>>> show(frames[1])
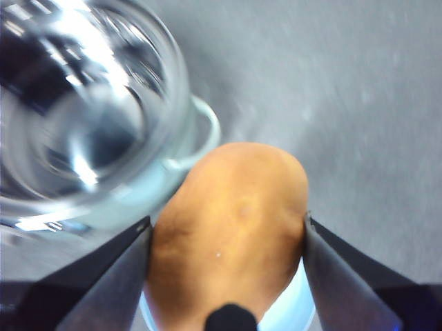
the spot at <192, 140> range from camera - 296 millimetres
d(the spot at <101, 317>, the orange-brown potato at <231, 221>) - 46 millimetres
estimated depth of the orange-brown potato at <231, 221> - 104 millimetres
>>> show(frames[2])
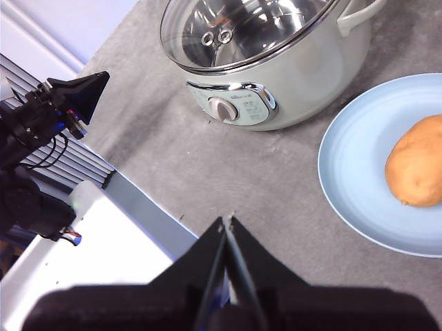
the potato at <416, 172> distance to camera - 278 millimetres
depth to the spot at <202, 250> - 98 millimetres
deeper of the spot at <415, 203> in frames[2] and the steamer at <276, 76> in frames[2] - the steamer at <276, 76> in frames[2]
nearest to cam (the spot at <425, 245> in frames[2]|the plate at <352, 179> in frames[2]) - the spot at <425, 245> in frames[2]
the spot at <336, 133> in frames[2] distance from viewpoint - 372 millimetres
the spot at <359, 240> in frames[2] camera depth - 324 millimetres
